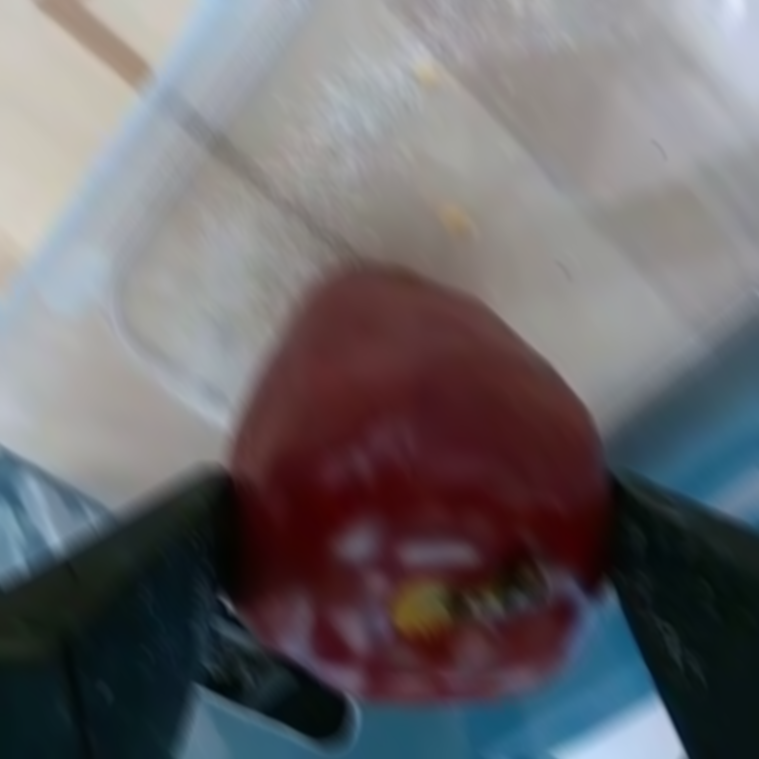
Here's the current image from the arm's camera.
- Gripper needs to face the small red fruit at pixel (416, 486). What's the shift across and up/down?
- 0.3 cm left, then 1.4 cm up
